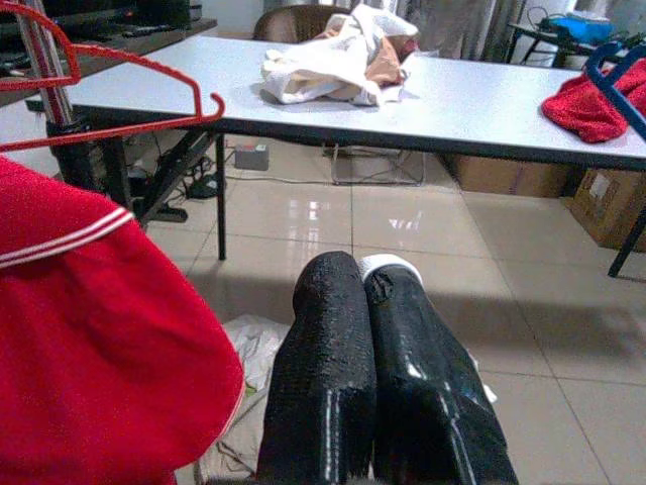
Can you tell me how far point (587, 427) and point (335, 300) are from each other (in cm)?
122.9

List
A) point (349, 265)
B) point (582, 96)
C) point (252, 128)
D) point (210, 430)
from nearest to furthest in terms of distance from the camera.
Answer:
point (349, 265) < point (210, 430) < point (252, 128) < point (582, 96)

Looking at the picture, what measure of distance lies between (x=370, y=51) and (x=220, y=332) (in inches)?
21.98

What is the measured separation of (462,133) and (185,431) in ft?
1.55

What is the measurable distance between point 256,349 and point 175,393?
86.5 centimetres

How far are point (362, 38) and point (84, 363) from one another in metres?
0.62

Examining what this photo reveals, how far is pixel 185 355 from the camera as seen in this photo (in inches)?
9.02

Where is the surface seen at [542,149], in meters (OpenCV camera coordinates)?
(0.273, -0.123, 0.521)

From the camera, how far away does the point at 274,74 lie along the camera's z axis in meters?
0.57

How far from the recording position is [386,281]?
0.08 metres

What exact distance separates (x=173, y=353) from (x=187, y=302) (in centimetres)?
2.9

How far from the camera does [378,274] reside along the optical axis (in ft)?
0.27

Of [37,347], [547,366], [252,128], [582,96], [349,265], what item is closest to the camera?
[349,265]

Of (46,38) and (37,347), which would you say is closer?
(37,347)

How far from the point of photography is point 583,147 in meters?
0.54

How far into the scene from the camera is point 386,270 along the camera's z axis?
8.4cm

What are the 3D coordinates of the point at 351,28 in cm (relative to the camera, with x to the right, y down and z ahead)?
(3.9, -34.6, 65.5)

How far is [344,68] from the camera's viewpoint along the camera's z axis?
60.0 centimetres

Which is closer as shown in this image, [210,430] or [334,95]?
[210,430]

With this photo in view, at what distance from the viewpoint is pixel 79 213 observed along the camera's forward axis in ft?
0.62

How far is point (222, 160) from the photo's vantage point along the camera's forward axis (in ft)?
4.06

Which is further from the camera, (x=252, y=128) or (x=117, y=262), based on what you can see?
(x=252, y=128)

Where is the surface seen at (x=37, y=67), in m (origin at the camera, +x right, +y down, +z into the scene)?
(-0.248, -0.153, 0.351)
